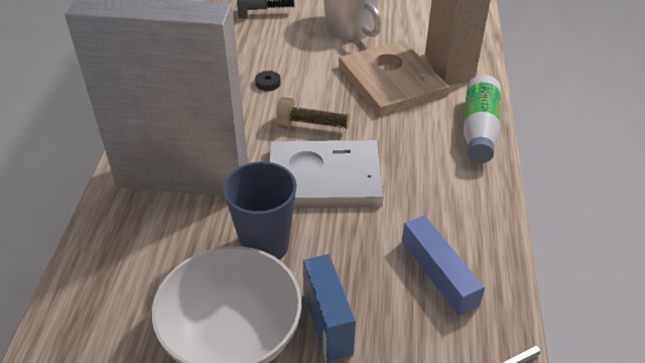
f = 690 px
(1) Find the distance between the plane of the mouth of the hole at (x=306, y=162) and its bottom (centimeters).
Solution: 0.6
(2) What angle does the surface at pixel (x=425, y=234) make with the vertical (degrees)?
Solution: 90
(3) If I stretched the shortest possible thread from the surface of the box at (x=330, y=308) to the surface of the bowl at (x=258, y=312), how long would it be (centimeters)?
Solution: 1.0
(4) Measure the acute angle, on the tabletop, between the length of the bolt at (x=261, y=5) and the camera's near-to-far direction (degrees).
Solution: 86
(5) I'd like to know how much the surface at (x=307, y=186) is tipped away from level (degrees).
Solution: 0
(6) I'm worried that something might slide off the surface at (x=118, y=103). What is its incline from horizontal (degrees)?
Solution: 90
